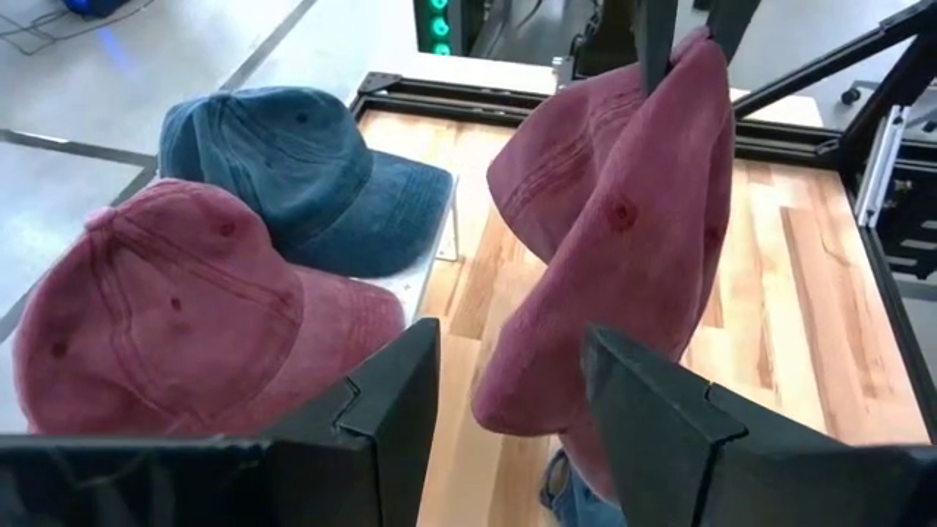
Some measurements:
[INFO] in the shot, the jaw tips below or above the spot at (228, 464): above
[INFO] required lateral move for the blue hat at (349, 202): left
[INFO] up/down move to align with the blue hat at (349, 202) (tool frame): down 1.3 in
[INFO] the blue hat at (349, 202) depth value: 16.3 in
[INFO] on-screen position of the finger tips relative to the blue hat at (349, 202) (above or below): below
